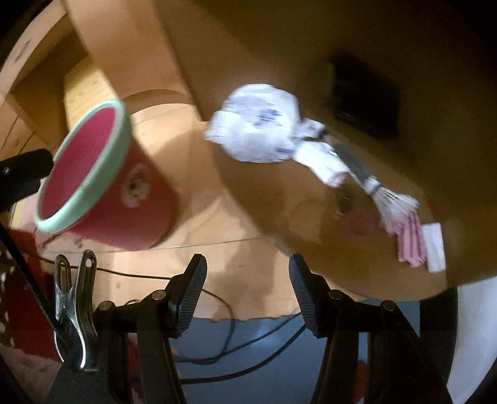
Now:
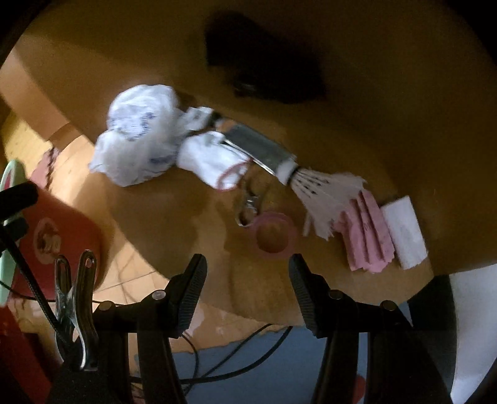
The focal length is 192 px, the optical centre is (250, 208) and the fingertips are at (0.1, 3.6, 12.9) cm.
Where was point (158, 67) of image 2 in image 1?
[283, 75]
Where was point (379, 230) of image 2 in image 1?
[420, 238]
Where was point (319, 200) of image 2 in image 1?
[390, 209]
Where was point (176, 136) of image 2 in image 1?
[295, 137]
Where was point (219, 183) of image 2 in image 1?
[329, 181]
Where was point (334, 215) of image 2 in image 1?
[397, 221]
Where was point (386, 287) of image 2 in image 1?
[416, 282]
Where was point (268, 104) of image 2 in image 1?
[358, 132]
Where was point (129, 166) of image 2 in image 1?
[257, 147]
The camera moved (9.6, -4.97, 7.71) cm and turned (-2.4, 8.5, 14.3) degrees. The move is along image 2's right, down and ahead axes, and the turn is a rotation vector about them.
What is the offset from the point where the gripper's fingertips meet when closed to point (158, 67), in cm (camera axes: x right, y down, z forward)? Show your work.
In image 1: (283, 75)
Lens distortion: too large to triangulate
Depth ≈ 18.0 cm
Right of the camera ≈ -12.1 cm
Down from the camera ≈ -18.6 cm
From the fingertips = (right, down, depth) − fingertips = (-12.1, -18.6, 18.0) − (0.1, 3.6, 12.9) = (-12.2, -22.2, 5.1) cm
Would closing now pinch that exact spot? no
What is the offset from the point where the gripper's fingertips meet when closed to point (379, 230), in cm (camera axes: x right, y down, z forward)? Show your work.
In image 1: (420, 238)
Lens distortion: too large to triangulate
Depth ≈ 16.0 cm
Right of the camera ≈ 13.0 cm
Down from the camera ≈ 2.3 cm
From the fingertips = (right, down, depth) − fingertips = (13.0, 2.3, 16.0) − (0.1, 3.6, 12.9) = (12.9, -1.3, 3.1) cm
Would closing now pinch that exact spot? no
